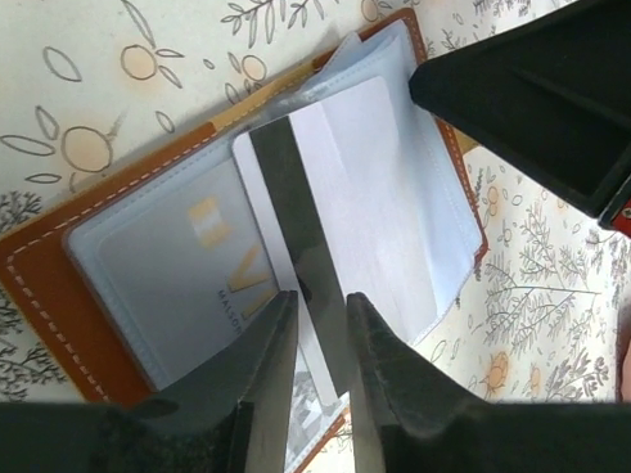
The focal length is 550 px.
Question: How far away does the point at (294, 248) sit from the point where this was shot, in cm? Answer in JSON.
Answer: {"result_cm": 15.3}

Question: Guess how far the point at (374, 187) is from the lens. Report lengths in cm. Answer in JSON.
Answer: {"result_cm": 17.1}

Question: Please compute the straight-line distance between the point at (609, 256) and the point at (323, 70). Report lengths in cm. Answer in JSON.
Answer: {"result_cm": 29.0}

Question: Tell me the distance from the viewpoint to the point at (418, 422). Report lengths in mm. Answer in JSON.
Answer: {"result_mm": 67}

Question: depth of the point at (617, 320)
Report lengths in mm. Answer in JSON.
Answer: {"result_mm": 385}

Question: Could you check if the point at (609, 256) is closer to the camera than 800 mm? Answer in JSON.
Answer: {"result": true}

